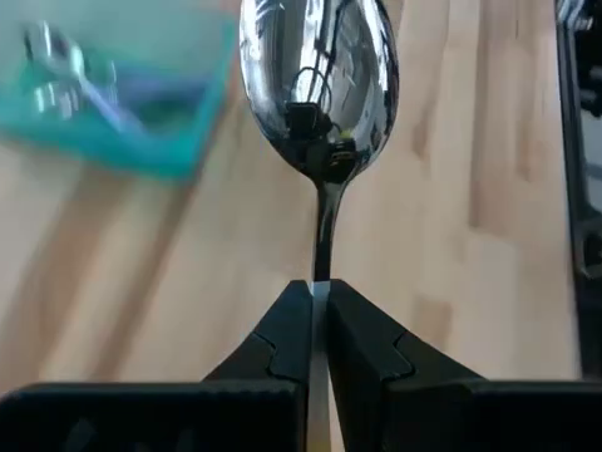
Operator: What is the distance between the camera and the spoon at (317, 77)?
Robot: Around 9.7 cm.
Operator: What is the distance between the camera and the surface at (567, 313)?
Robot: Around 32.8 cm.
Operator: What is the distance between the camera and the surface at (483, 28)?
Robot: Around 46.5 cm.
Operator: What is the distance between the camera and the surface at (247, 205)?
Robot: Around 31.4 cm.
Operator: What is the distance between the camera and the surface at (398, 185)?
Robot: Around 34.9 cm.
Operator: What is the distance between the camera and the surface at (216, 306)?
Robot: Around 27.7 cm.
